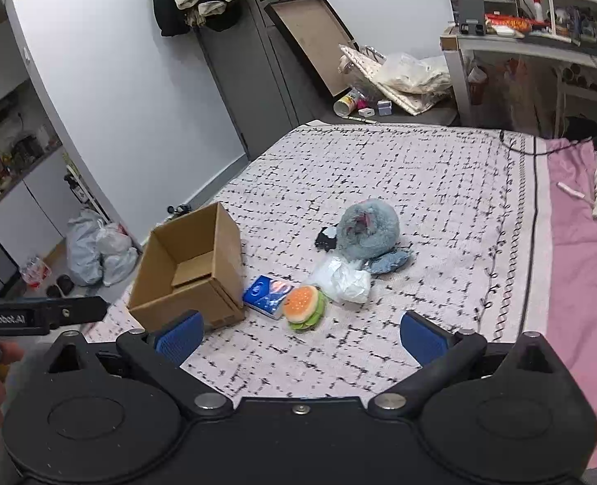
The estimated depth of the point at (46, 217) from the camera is 1.868 m.
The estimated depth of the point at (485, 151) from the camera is 0.509 m.
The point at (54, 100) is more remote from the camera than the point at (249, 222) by 0.332 m.
